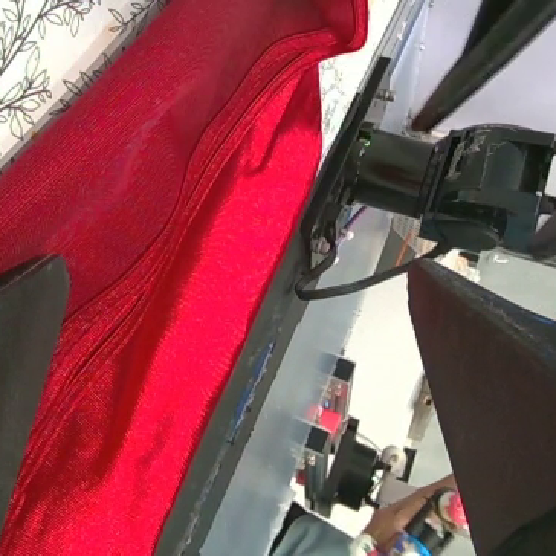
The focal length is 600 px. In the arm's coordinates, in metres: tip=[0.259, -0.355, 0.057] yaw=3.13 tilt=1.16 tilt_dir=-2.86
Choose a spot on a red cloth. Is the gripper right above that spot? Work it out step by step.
Red cloth: pixel (165, 185)
Going straight down, the gripper lands at: (103, 229)
Error right in the image ≈ 0.029 m
Error up in the image ≈ -0.003 m
Image right, in the arm's axes = (cos(yaw), sin(yaw)) = (cos(3.13), sin(3.13)) = (-1.000, 0.012)
Image up, in the arm's axes = (-sin(yaw), cos(yaw)) = (-0.012, -1.000)
Move = error right · image right + error up · image up = 0.029 · (-1.000, 0.012) + (-0.003) · (-0.012, -1.000) = (-0.029, 0.003) m
Target = tip + move = (0.259, -0.355) + (-0.029, 0.003) = (0.230, -0.352) m
Length of the move = √((-0.029)² + 0.003²) = 0.029 m
Lined up (within 0.02 m)? 0.029 ≥ 0.02, so no
